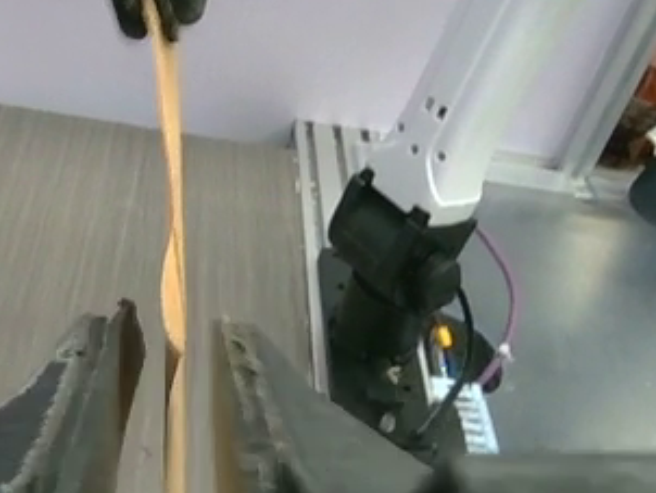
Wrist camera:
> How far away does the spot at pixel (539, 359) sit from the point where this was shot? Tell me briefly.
The spot at pixel (539, 359) sits about 0.709 meters away.
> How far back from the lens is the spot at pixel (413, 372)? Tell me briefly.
Close to 0.653 meters.
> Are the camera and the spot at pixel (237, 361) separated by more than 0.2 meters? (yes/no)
no
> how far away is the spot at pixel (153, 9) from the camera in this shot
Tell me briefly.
About 0.133 meters.
